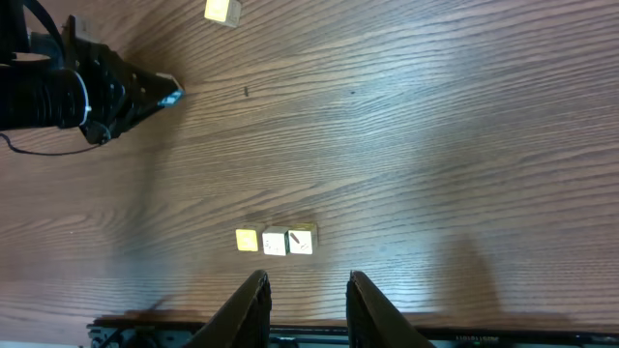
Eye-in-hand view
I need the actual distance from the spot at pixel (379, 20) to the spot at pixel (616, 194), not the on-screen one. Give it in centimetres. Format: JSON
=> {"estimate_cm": 30.0}
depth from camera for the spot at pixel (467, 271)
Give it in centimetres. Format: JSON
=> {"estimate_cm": 36.8}
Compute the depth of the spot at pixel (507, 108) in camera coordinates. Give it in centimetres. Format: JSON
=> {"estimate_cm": 32.6}
